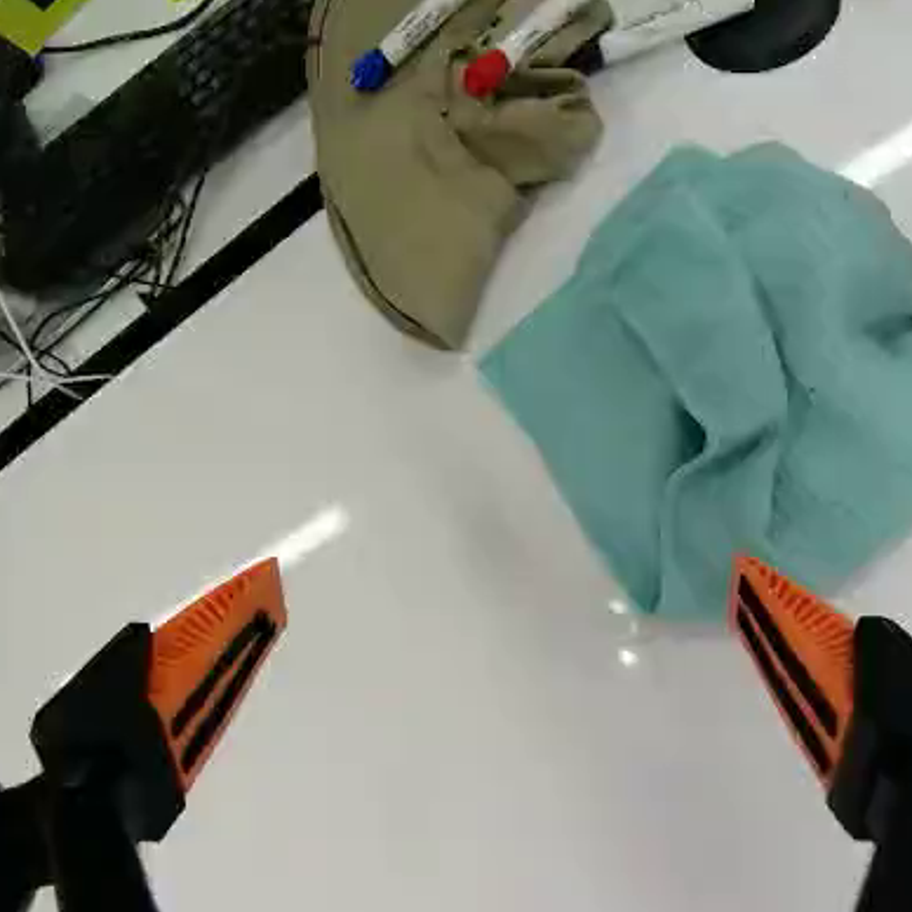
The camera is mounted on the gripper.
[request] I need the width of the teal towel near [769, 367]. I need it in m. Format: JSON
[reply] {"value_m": 0.214}
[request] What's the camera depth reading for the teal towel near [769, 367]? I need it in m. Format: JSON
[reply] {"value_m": 0.265}
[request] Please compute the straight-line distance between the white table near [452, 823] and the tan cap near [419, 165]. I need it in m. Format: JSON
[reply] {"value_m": 0.403}
